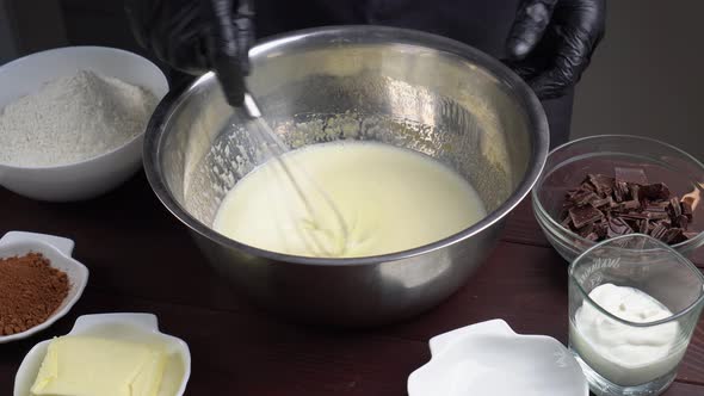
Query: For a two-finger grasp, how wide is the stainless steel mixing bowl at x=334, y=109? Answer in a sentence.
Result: The real-world width of the stainless steel mixing bowl at x=334, y=109 is close to 10.9 inches.
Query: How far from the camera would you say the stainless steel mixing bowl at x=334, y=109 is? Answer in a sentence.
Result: From the lens, the stainless steel mixing bowl at x=334, y=109 is about 34.7 inches away.
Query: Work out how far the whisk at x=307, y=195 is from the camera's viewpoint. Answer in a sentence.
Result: The photo places the whisk at x=307, y=195 at a depth of 32.8 inches.
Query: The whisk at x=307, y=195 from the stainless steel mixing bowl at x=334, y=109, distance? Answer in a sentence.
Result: Measured in 3D, the distance from the whisk at x=307, y=195 to the stainless steel mixing bowl at x=334, y=109 is 3.2 inches.
